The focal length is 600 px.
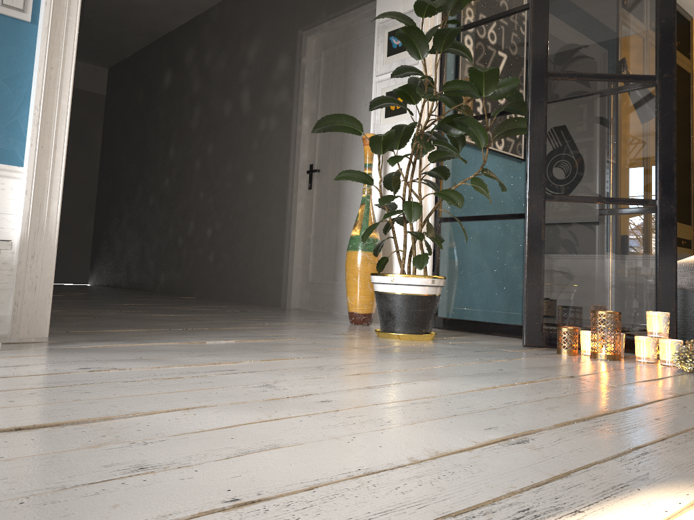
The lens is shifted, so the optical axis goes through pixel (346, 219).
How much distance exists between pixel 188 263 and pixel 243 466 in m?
5.40

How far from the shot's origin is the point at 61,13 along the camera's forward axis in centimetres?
221

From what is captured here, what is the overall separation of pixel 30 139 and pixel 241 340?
1.05 meters

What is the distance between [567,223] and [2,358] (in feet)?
7.10

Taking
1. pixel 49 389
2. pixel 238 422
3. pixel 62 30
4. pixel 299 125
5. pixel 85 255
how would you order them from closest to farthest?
pixel 238 422, pixel 49 389, pixel 62 30, pixel 299 125, pixel 85 255

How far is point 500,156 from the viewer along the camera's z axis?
10.8 feet

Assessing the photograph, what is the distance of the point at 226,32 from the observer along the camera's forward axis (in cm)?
593

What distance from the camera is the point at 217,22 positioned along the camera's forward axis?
240 inches

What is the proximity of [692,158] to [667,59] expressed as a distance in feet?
8.98

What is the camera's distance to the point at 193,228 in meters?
6.02

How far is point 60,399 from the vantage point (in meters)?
1.18

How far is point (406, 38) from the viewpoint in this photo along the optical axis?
2999 millimetres

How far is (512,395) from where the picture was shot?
57.5 inches

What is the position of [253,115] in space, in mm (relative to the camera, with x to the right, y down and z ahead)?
(-839, -934, 5399)

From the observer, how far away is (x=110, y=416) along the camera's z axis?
1.06 metres

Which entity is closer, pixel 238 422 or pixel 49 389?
pixel 238 422

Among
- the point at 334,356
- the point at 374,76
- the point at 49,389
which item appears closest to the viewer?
the point at 49,389

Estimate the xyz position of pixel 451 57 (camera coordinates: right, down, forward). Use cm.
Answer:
(63, -98, 363)

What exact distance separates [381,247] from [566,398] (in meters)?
1.68

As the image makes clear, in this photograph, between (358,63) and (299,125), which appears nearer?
(358,63)

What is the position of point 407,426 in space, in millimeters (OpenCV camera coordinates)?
(110, 377, 1085)

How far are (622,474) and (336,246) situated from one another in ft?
12.2

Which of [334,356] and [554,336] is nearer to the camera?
[334,356]
